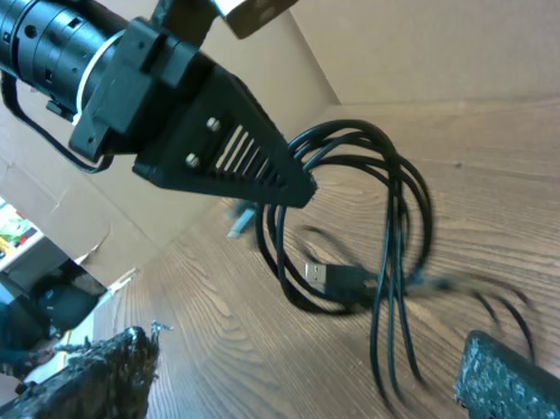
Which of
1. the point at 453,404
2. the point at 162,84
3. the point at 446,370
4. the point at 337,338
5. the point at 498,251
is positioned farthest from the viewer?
the point at 337,338

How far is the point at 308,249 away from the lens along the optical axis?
23.87 inches

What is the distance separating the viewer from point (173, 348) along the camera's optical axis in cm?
62.2

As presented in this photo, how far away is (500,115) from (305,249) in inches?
14.47

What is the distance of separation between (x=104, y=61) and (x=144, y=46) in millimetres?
37

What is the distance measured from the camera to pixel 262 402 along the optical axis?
1.415ft

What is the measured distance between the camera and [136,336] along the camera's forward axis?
8.9 cm

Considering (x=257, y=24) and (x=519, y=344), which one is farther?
(x=519, y=344)

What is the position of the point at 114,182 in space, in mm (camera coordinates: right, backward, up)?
(-374, -918, 62)

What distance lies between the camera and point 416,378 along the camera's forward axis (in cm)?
34.1

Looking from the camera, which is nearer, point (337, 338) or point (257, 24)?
point (257, 24)

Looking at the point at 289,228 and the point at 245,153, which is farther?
the point at 289,228

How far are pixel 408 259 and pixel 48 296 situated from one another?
3.447 m

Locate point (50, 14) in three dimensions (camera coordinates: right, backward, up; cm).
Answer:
(-10.6, -18.9, 9.1)

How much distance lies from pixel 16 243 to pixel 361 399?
143.61 inches

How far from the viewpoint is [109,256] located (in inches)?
37.17

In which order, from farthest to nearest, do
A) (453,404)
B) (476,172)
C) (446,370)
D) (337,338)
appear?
(476,172), (337,338), (446,370), (453,404)

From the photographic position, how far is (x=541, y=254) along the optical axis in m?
0.356

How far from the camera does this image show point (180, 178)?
19.6 cm

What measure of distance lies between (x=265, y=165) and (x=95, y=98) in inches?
3.19

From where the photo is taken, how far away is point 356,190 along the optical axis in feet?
2.152

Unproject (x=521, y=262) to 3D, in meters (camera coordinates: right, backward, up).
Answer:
(0.237, -0.363, -0.053)

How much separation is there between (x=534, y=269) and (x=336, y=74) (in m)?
0.744
